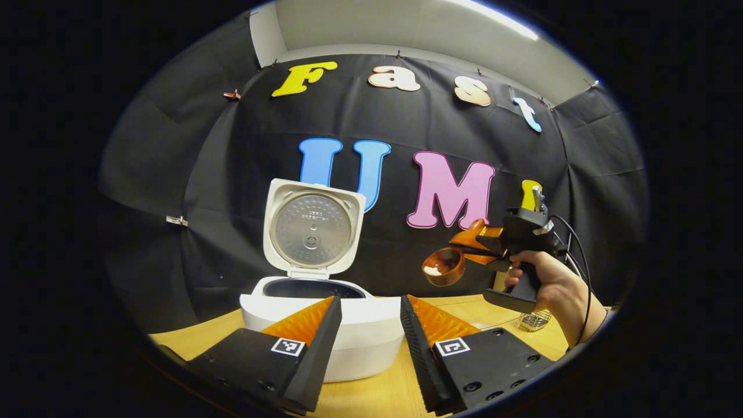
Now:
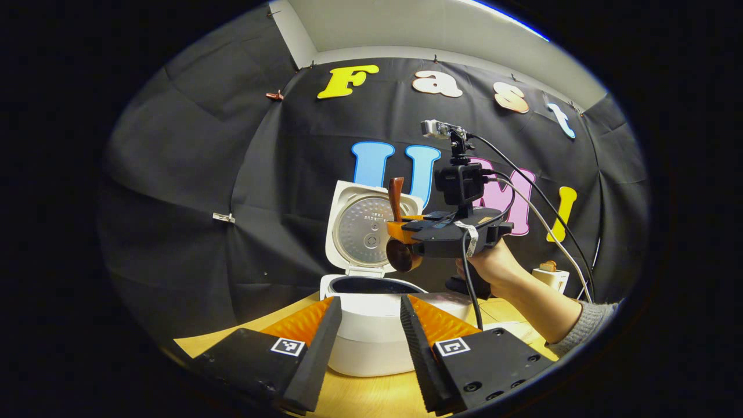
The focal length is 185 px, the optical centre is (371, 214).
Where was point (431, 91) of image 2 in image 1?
[387, 85]
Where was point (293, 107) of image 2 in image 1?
[248, 106]
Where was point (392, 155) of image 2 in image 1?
[339, 151]
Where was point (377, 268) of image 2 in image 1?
[320, 269]
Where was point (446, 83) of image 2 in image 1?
[404, 77]
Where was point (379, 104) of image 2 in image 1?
[331, 100]
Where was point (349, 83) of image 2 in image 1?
[305, 80]
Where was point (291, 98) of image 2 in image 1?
[247, 97]
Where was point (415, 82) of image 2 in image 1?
[372, 77]
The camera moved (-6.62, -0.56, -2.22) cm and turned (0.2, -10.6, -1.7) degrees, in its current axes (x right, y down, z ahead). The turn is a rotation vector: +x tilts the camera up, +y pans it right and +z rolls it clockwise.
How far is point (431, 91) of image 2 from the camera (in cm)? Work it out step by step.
In image 1: (387, 85)
Lens distortion: too large to triangulate
Estimated depth: about 62.2 cm
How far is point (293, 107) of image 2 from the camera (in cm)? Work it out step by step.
In image 1: (248, 106)
Lens distortion: too large to triangulate
Estimated depth: about 72.6 cm
